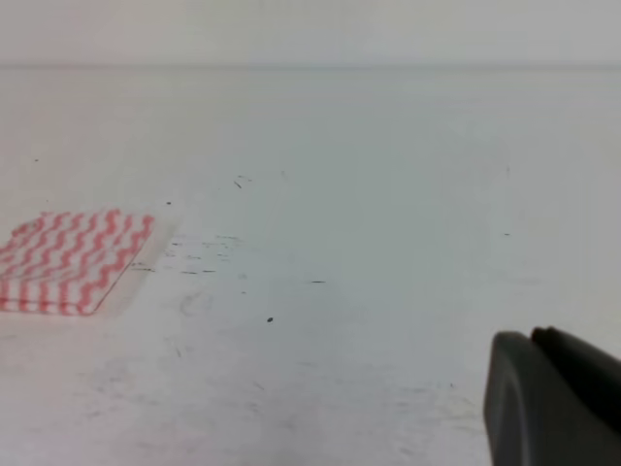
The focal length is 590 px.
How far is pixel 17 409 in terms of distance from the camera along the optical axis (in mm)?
286

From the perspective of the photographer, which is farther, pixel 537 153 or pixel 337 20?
pixel 337 20

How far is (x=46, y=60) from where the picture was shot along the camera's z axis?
26.85 inches

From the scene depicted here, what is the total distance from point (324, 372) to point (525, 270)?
144 mm

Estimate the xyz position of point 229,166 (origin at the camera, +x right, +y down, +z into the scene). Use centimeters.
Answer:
(-5.6, -6.8, 47.5)

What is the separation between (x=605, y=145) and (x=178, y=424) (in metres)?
0.392

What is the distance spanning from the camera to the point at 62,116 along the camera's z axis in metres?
0.571

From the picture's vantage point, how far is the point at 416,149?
482 mm

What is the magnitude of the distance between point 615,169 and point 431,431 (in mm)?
283

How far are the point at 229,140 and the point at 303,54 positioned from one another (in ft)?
0.617

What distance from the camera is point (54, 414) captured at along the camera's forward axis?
11.14 inches

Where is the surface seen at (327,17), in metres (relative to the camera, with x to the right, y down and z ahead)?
(0.029, -0.242, 0.617)

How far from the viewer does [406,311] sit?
0.332 m

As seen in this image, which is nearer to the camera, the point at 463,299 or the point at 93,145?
the point at 463,299

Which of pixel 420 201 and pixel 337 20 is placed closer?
pixel 420 201

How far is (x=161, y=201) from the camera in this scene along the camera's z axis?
43.6cm

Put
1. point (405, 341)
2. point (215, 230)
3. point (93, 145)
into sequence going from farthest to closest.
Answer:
point (93, 145) → point (215, 230) → point (405, 341)

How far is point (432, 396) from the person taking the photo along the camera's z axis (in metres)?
0.286

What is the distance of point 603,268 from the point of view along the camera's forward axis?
0.355m

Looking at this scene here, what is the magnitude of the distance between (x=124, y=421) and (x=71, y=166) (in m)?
0.281

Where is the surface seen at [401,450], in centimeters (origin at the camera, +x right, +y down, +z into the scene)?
(4.5, 8.9, 26.4)

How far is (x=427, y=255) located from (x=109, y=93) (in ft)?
1.304

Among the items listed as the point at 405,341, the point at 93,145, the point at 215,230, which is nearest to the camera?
the point at 405,341
